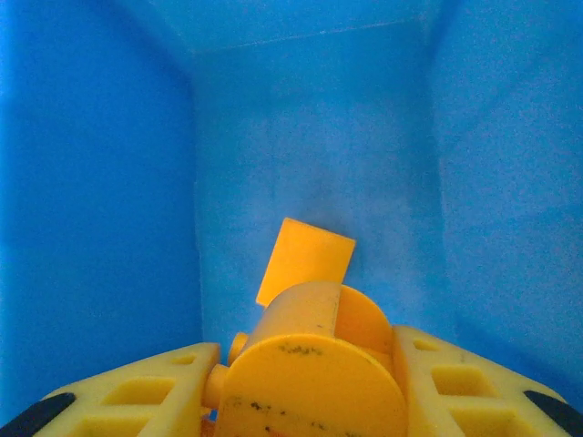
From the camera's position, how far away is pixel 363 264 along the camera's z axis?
177 millimetres

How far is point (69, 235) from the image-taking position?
111 millimetres

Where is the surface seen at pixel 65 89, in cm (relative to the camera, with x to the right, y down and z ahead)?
(-7.3, -4.2, 11.3)

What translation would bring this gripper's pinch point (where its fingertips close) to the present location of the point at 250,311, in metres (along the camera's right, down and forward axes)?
(-0.023, 0.012, 0.090)

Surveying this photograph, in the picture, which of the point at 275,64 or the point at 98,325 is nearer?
the point at 98,325

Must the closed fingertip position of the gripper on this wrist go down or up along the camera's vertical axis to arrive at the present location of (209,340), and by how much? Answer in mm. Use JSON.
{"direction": "down", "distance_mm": 28}

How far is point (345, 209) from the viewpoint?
0.181 metres

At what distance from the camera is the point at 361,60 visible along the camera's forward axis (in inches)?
7.37

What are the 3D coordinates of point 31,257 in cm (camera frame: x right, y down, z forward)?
(-7.2, 1.1, 9.7)

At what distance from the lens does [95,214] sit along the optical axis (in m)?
0.123

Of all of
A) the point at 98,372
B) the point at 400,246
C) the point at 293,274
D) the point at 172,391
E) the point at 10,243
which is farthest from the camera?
the point at 400,246

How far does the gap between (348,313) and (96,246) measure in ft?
0.298

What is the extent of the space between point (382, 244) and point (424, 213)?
0.084 ft

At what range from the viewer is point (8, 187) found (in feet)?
0.302

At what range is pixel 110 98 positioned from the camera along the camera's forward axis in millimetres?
135

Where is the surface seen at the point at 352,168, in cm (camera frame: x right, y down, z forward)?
(3.0, -2.6, 18.3)

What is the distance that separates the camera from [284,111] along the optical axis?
0.626 feet

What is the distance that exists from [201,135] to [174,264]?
0.074 meters

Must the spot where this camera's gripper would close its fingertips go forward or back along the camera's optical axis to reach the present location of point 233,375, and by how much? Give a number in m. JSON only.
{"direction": "back", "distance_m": 0.030}

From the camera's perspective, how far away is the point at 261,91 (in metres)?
0.194

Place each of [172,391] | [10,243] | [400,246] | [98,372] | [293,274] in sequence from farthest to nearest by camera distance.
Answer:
1. [400,246]
2. [293,274]
3. [98,372]
4. [10,243]
5. [172,391]

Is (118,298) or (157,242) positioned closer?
(118,298)

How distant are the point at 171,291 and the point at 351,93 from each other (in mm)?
135

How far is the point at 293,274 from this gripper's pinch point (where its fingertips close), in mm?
56

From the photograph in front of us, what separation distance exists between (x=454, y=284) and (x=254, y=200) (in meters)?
0.106

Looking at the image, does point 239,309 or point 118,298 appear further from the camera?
point 239,309

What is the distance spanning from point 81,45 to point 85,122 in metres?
0.027
